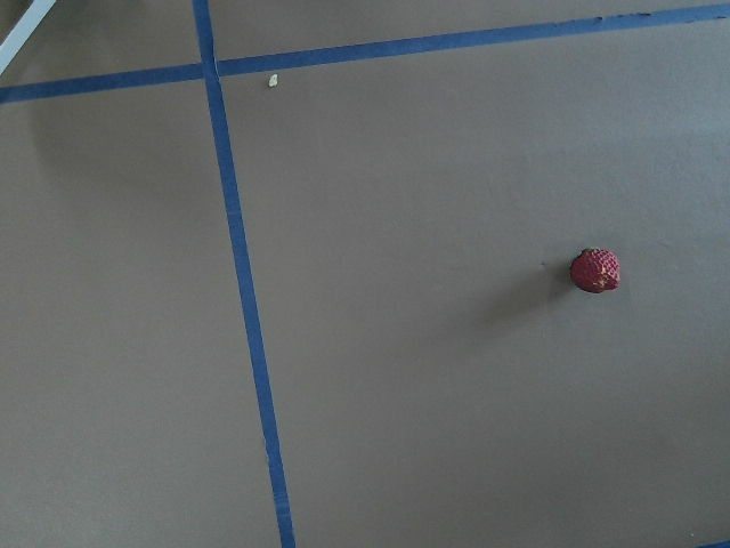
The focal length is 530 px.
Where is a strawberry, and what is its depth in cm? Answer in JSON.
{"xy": [594, 268], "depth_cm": 34.8}
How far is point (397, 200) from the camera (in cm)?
36.0
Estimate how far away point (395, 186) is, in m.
0.359
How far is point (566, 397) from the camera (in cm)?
38.4
